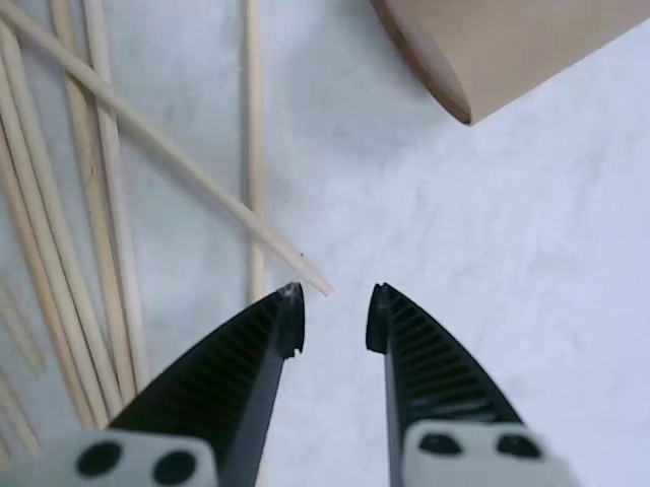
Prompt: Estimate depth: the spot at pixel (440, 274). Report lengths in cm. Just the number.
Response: 17.6

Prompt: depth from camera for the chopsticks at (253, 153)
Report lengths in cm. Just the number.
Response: 16.5

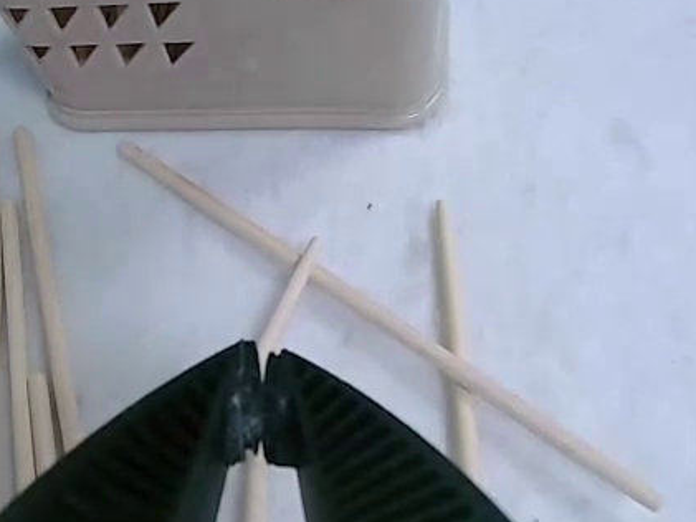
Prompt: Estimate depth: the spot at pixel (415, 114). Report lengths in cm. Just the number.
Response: 25.7

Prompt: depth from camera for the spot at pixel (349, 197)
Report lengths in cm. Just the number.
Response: 24.7

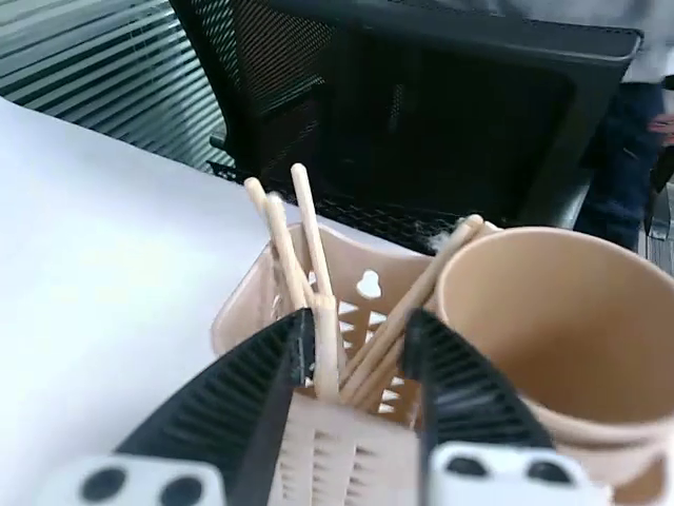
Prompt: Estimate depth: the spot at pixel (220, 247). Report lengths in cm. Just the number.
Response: 42.3

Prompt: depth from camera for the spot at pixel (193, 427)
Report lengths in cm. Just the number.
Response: 8.6

